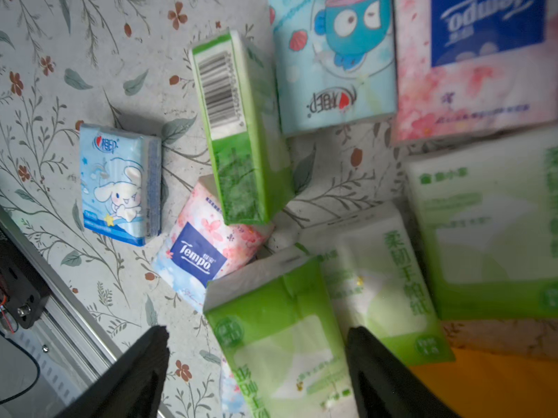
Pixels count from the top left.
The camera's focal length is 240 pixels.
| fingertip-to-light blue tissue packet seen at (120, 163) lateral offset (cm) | left 9 |
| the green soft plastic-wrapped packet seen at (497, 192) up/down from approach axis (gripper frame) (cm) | up 5 |
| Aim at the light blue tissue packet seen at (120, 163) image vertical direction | up |
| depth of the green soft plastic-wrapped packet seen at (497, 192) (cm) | 9 |
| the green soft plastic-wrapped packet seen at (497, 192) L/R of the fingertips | right |
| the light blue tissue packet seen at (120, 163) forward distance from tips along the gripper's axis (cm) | 9 |
